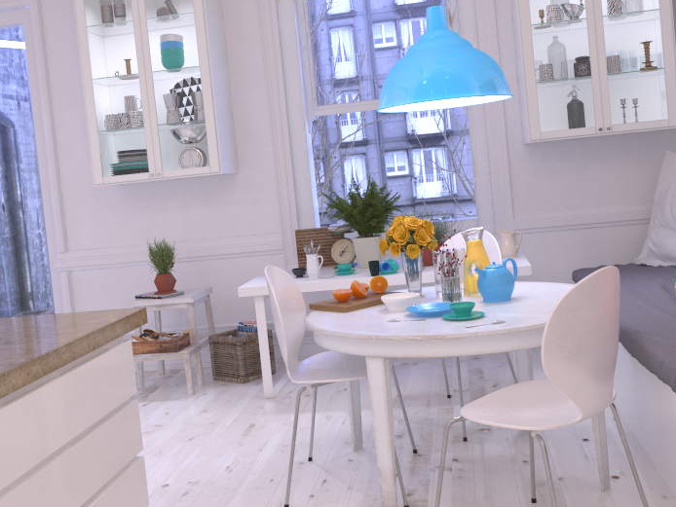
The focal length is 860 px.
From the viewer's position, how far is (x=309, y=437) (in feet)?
12.9

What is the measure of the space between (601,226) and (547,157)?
524 millimetres

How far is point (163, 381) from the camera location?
5315 millimetres

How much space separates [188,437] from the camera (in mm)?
4092

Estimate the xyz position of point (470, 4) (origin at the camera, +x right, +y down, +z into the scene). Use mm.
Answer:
(815, -1530, 5261)

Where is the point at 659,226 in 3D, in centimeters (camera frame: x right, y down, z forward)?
(182, -16, 494)

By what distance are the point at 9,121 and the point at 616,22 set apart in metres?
4.46

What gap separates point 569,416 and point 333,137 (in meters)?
6.55

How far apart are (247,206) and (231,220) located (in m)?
0.14

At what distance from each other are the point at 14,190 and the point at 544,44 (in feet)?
13.5

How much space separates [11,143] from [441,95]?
4.37 m

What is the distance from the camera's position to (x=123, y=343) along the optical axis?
2273 millimetres

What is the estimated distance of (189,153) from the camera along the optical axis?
516 centimetres

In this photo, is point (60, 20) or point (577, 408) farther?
point (60, 20)

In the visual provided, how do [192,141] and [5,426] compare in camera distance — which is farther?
[192,141]

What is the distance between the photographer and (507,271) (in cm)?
327

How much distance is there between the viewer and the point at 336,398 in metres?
4.55

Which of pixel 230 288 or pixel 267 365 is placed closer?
pixel 267 365

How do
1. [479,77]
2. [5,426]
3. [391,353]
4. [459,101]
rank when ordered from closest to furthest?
[5,426], [391,353], [479,77], [459,101]

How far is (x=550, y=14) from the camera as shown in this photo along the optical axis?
4.80 m

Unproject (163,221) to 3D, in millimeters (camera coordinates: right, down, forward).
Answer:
(-1149, -211, 5638)

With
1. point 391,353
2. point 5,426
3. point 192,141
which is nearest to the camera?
point 5,426

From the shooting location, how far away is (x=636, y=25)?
4.74 meters
